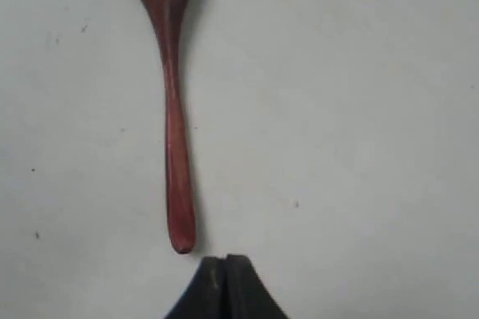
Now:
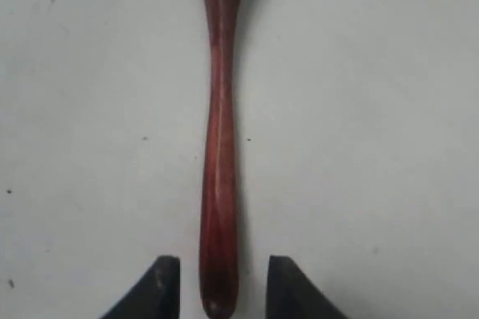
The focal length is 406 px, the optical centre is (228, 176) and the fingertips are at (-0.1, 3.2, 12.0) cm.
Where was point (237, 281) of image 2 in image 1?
[194, 225]
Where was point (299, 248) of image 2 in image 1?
[240, 205]
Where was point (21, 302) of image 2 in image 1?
[43, 249]
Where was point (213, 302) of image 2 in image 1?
[178, 240]
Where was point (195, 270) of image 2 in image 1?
[164, 220]
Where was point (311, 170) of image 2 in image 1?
[244, 148]
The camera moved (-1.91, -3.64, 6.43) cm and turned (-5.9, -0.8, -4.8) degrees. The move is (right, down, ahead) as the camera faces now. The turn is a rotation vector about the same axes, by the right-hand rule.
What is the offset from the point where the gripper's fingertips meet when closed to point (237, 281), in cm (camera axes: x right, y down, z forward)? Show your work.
Match in image 1: (194, 225)
Lens distortion: small
Without the rotation = (194, 225) rotated by (5.9, 0.8, 4.8) degrees = (198, 180)
Disparity in y = 180 - 281 = -101 px
Pixels from centre = 180 - 176 = 4 px
Depth = (focal length * move down - pixels from centre * move ahead) / disparity = (406 * (-3.64) - 4 * 6.43) / (-101) = (-1477.84 - 25.72) / (-101) = -1503.56 / (-101) = 14.9 cm
Right of the camera = (x - centre x) * depth / focal length = (237 - 228) * 14.9 / 406 = 0.3 cm
Down from the camera = (y - centre y) * depth / focal length = (281 - 176) * 14.9 / 406 = 3.9 cm
From the fingertips = (right, down, depth) - fingertips = (0.3, 3.9, 14.9) - (-0.1, 3.2, 12.0) = (0.4, 0.7, 2.9) cm
Would closing now pinch that exact spot? no
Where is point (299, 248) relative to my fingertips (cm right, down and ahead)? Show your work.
Match in image 1: (240, 205)
Lens distortion: small
Without the rotation = (240, 205) rotated by (5.9, 0.8, 4.8) degrees = (245, 164)
Disparity in y = 164 - 248 = -84 px
Pixels from centre = 164 - 176 = -12 px
Depth = (focal length * move down - pixels from centre * move ahead) / disparity = (406 * (-3.64) - (-12) * 6.43) / (-84) = (-1477.84 - (-77.16)) / (-84) = -1400.68 / (-84) = 16.7 cm
Right of the camera = (x - centre x) * depth / focal length = (299 - 228) * 16.7 / 406 = 2.9 cm
Down from the camera = (y - centre y) * depth / focal length = (248 - 176) * 16.7 / 406 = 3.0 cm
From the fingertips = (right, down, depth) - fingertips = (2.9, 3.0, 16.7) - (-0.1, 3.2, 12.0) = (3.0, -0.2, 4.7) cm
Would closing now pinch that exact spot? no
